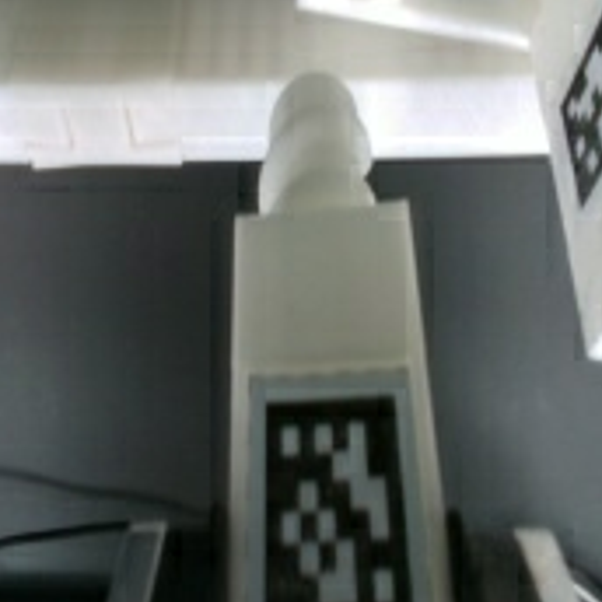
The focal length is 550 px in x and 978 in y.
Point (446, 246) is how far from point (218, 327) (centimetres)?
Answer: 11.7 centimeters.
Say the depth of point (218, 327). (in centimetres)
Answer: 29.0 centimeters.
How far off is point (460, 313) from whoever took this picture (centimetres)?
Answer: 28.4 centimeters.
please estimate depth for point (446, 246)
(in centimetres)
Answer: 25.8 centimeters.
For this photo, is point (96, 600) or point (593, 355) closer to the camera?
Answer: Point (593, 355).
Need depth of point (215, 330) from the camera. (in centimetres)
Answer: 29.2 centimeters.
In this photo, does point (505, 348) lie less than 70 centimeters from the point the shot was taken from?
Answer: Yes.
